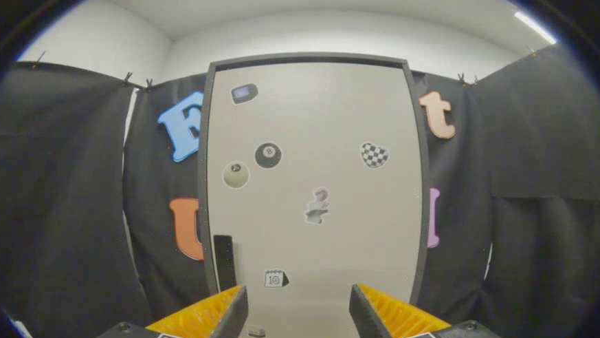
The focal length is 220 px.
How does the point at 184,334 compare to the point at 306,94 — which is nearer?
the point at 184,334

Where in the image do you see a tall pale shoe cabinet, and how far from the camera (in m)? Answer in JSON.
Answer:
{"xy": [314, 239], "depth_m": 0.323}

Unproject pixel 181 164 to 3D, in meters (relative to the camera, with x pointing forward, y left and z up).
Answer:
(0.802, 0.475, 0.034)

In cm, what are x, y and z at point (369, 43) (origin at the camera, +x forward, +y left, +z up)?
(108.8, -42.0, 90.0)

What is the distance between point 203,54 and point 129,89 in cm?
51.6

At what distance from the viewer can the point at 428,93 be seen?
2.703ft

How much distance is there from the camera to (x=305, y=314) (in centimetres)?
30.5

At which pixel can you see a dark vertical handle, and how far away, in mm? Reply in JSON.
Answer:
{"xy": [224, 261], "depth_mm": 315}

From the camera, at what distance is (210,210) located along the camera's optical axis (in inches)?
13.23

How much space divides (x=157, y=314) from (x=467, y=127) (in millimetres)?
1698

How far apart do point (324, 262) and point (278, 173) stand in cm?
17.6

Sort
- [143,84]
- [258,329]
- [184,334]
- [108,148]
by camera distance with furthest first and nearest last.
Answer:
[143,84] → [108,148] → [258,329] → [184,334]

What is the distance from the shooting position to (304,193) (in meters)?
0.334

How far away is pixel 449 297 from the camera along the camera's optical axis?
61.0 cm

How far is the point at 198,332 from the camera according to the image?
0.221 ft

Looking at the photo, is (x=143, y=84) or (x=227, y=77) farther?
(x=143, y=84)

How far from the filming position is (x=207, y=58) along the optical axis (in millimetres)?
1089

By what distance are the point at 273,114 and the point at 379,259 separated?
0.320 m

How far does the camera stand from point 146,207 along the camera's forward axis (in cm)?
71.3
